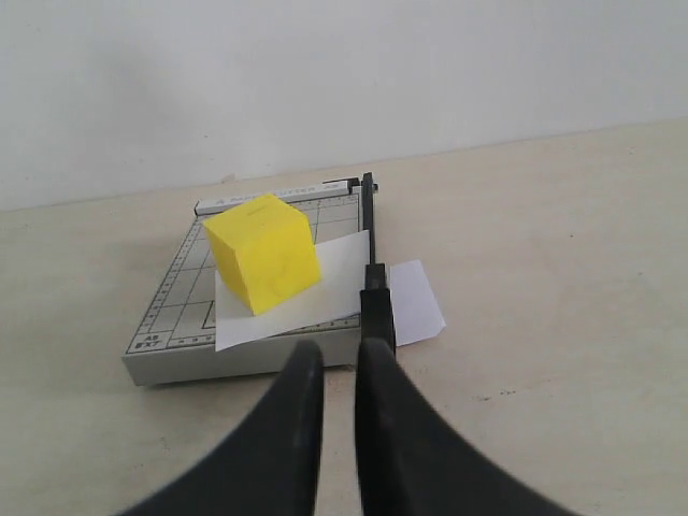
I want to know how far the point at (52,244) is from the camera. Reply in plain English.

The point at (52,244) has a depth from the camera of 0.641 metres.

i need the depth for the point at (269,59)
Reply in plain English.

Relative to the camera, the point at (269,59) sits at a depth of 0.622 metres.

Is it the point at (375,197) or the point at (453,404) that's closer to the camera? Reply in plain English.

Of the point at (375,197) and the point at (453,404), the lower depth value goes to the point at (453,404).

Which is nearer in depth, the point at (296,188) or the point at (522,124)? Reply in plain English.

Depth-wise, of the point at (296,188) and the point at (522,124), the nearer is the point at (296,188).

depth of the point at (66,181)
Reply in plain English.

From the viewpoint of this photo, the point at (66,181) is 0.723 metres away.

